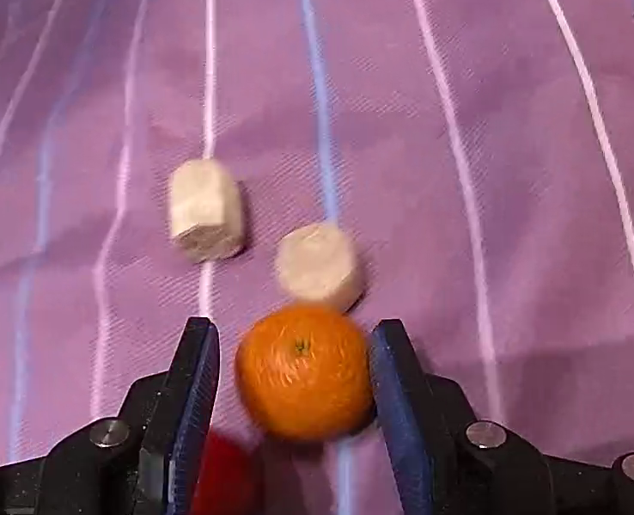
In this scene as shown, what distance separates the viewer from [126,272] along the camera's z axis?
0.179 metres

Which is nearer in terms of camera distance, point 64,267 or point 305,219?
point 305,219

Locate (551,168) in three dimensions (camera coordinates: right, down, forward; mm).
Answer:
(68, -24, 141)

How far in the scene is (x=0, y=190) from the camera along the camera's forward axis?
0.218 metres

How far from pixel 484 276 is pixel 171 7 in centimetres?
17.9

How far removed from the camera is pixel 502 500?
2.61 inches

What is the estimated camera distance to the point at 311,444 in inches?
5.60

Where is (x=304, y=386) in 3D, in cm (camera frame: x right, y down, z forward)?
(-0.3, 3.1, 12.3)

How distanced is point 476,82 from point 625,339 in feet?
0.306

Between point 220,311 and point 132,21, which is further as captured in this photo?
point 132,21

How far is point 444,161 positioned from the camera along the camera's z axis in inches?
6.21

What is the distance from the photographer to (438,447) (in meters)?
0.080

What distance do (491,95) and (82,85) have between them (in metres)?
0.183

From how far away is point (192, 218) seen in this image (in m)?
0.156

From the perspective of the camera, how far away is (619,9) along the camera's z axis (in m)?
0.150

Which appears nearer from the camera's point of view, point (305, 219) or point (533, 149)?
point (533, 149)

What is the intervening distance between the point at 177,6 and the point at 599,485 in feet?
0.766

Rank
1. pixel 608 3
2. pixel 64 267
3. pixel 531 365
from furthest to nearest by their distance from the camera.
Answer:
pixel 64 267
pixel 608 3
pixel 531 365

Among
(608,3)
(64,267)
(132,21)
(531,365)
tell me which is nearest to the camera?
(531,365)

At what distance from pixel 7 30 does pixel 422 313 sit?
316 mm

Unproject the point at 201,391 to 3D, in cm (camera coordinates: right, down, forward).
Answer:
(-2.2, 2.7, 9.9)

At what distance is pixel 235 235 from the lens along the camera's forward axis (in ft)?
0.530

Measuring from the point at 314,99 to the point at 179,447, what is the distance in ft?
0.446
